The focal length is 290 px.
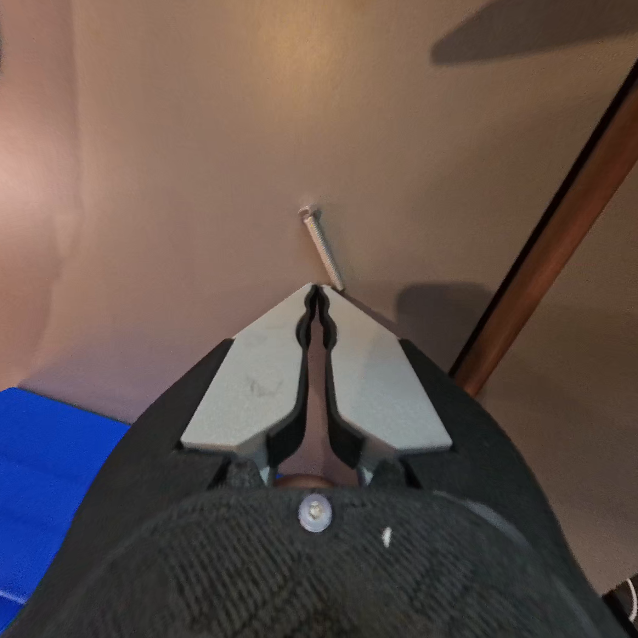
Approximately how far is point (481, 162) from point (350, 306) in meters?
0.084

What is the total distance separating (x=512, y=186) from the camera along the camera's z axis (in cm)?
12.1

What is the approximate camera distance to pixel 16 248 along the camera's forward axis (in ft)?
0.585

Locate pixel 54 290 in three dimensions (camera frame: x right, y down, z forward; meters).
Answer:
(-0.173, -0.019, 0.187)

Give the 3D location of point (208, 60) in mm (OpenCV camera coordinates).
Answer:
(-48, -112, 121)

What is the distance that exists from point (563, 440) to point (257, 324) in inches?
7.42

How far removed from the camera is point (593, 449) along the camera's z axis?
0.166 metres

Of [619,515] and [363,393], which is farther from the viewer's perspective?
[619,515]

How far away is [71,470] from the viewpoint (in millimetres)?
182

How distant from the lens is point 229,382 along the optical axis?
80 millimetres

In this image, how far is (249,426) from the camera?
69 mm

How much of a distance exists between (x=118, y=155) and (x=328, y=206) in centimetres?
11.2

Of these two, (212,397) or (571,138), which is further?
(571,138)

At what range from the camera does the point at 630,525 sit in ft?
0.600

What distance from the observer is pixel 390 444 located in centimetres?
6.5

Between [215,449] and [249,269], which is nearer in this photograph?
[215,449]

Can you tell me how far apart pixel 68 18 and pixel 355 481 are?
299mm
